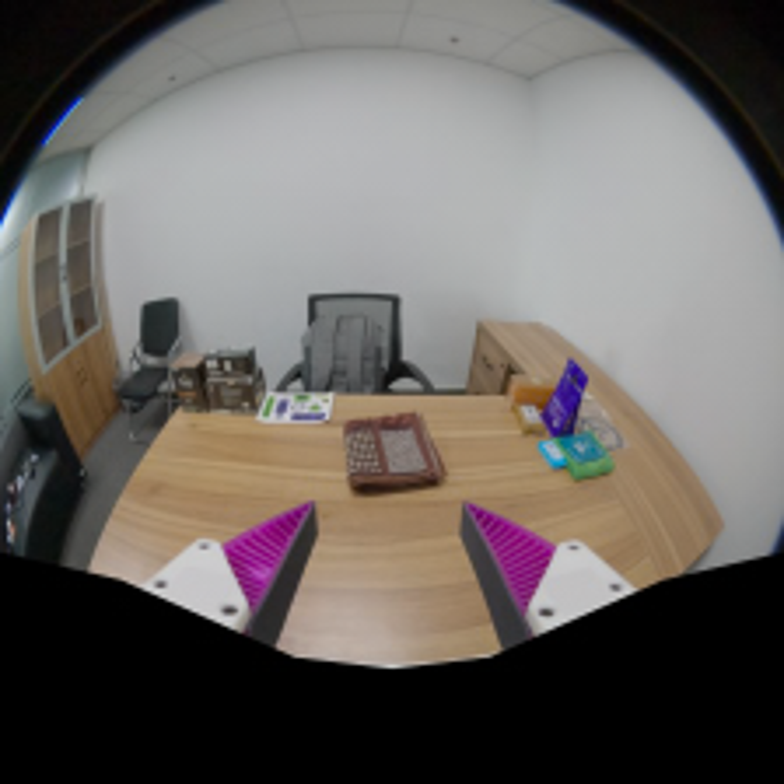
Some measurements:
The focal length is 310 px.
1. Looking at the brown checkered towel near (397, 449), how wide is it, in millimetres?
171 mm
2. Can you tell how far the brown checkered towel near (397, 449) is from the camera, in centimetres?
61.8 cm
